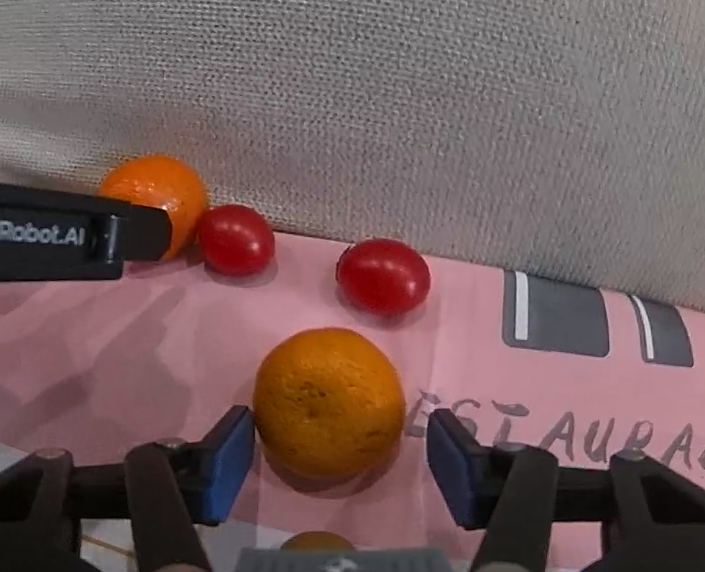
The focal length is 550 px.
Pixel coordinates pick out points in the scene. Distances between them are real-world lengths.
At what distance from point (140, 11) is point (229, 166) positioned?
0.229 ft

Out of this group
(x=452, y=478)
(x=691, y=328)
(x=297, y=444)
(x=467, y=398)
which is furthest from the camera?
(x=691, y=328)

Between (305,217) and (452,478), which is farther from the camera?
(305,217)

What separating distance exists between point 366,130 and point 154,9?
0.089 m

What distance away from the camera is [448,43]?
6.49 inches

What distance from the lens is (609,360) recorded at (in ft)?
0.618

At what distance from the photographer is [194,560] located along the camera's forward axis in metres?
0.060

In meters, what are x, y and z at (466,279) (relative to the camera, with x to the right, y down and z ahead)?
(0.044, -0.002, 0.209)

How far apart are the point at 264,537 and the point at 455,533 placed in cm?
5.6

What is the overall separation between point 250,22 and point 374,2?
0.043 metres

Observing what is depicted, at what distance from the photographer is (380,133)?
18.7 cm

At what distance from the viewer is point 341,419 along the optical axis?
141mm

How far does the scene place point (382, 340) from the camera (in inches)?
7.48

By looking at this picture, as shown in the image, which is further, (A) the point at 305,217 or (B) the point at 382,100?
(A) the point at 305,217

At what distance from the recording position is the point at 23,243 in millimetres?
107

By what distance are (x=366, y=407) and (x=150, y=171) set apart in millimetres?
122

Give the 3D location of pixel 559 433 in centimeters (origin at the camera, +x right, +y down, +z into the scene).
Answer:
(6.9, 4.9, 17.0)

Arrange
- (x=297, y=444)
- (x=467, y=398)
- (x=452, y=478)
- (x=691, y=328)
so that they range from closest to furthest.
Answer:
1. (x=452, y=478)
2. (x=297, y=444)
3. (x=467, y=398)
4. (x=691, y=328)

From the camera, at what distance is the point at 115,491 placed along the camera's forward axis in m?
0.082

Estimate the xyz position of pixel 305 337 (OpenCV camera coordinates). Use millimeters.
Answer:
(-12, 14, 144)

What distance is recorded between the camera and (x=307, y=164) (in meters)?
0.198

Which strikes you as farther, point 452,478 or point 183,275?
point 183,275

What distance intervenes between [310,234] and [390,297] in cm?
4.9
